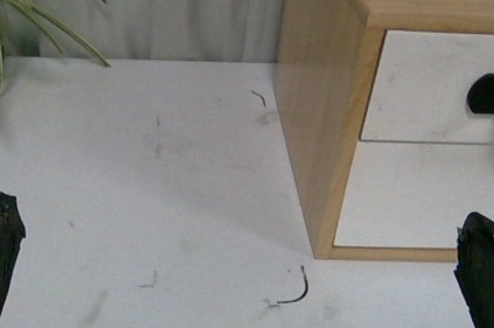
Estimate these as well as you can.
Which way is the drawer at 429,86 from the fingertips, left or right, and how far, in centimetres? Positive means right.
+14.6
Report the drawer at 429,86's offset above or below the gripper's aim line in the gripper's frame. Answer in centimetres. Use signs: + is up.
-9.7
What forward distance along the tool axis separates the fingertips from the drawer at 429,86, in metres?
0.218
